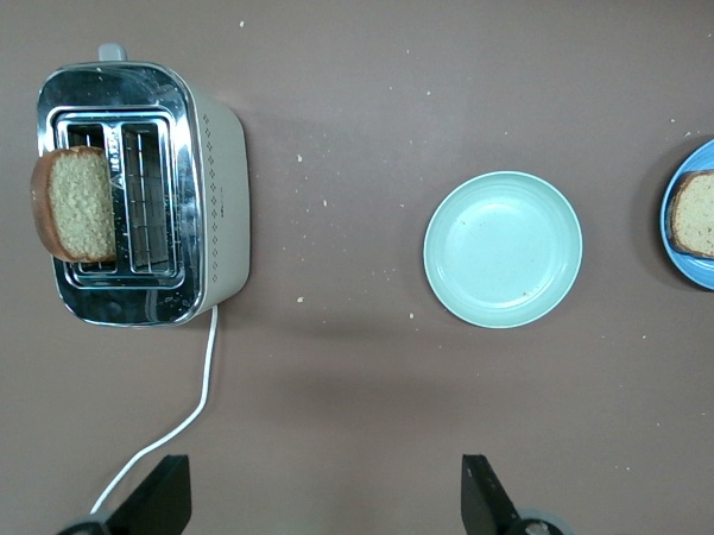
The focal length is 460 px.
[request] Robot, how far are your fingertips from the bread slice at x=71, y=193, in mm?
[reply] 378 millimetres
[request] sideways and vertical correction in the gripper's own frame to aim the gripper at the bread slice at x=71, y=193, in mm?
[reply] left by 246 millimetres and up by 127 millimetres
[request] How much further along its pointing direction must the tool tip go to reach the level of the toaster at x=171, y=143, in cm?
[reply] 27.4 centimetres
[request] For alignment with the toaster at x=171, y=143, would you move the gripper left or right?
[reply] left
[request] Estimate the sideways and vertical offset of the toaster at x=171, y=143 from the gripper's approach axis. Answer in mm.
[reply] left by 161 millimetres and up by 174 millimetres
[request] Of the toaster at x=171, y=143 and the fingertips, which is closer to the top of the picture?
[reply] the toaster at x=171, y=143
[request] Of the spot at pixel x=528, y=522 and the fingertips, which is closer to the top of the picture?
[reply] the fingertips
